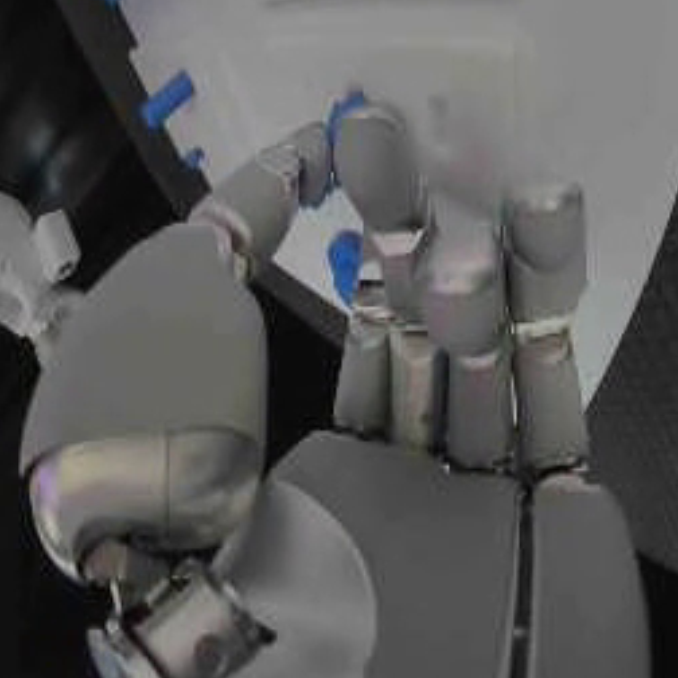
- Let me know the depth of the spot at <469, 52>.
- ~0.087 meters.
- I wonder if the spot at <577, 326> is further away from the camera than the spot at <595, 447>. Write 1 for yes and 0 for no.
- 0
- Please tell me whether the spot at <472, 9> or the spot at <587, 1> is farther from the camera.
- The spot at <472, 9>.
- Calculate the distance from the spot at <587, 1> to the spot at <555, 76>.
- ~0.021 meters.
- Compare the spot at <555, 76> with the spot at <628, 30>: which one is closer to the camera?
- The spot at <628, 30>.
